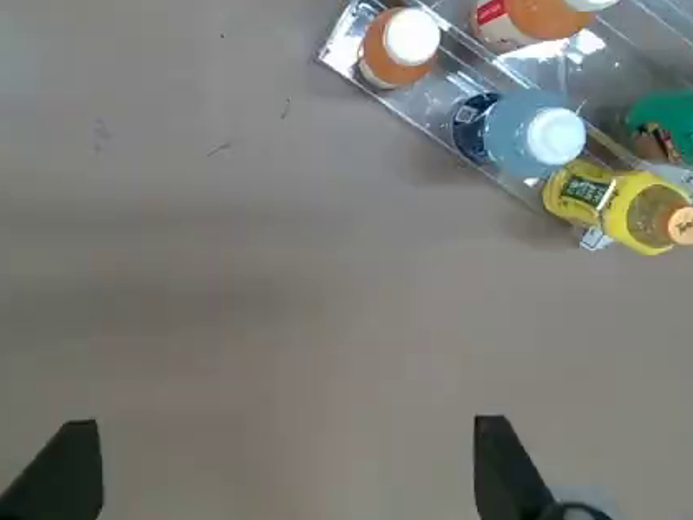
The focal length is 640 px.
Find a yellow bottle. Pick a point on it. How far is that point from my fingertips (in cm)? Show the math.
Where the fingertips would meet: at (293, 421), depth ≈ 15.6 cm
Yellow bottle: at (642, 211), depth ≈ 49.0 cm
Forward = object depth - fingertip depth = 49.0 - 15.6 = 33.4 cm
Right of the fingertips ≈ 25.1 cm
Down from the fingertips ≈ -4.5 cm
Total distance = √(forward² + right² + down²) = √(33.4² + 25.1² + (-4.5)²) = 42.0 cm
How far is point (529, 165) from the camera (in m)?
0.467
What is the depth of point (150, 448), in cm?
70.7
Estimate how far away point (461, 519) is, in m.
0.720
